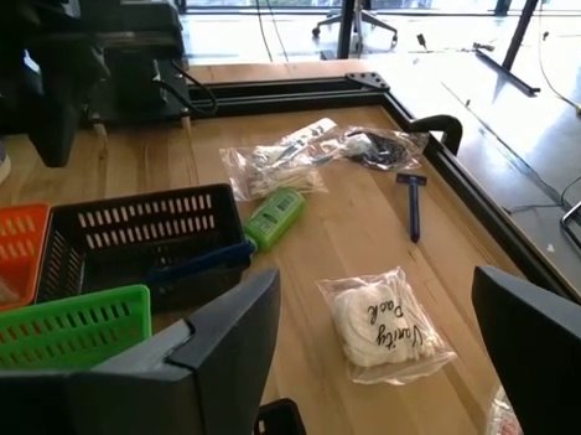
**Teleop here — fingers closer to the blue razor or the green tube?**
The green tube.

